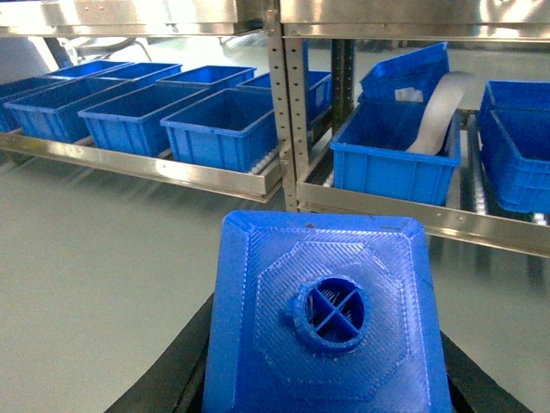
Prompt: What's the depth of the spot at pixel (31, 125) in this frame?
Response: approx. 1666 mm

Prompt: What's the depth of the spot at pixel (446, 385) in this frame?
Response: approx. 62 mm

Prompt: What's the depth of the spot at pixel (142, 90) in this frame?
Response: approx. 1743 mm

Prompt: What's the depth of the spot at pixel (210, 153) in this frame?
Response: approx. 1285 mm

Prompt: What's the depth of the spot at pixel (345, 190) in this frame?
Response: approx. 1098 mm

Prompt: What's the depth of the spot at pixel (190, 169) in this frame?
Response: approx. 1325 mm

